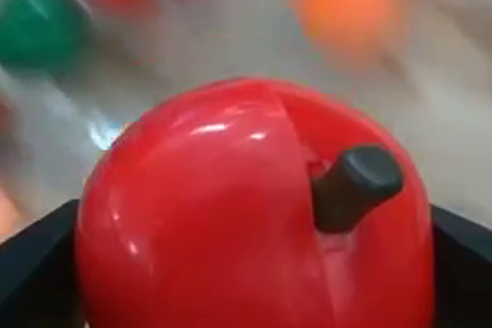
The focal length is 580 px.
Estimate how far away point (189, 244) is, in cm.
7.4
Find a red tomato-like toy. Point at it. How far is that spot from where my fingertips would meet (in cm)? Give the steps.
Where the fingertips would meet: pixel (263, 226), depth ~ 10.9 cm
Red tomato-like toy: pixel (258, 314), depth ~ 7.3 cm
Forward = object depth - fingertip depth = 7.3 - 10.9 = -3.6 cm
Right of the fingertips ~ -0.4 cm
Down from the fingertips ~ 0.5 cm
Distance = sqrt(forward**2 + right**2 + down**2) = sqrt((-3.6)**2 + (-0.4)**2 + 0.5**2) = 3.7 cm
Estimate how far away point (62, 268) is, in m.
0.08
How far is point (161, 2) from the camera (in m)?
0.36
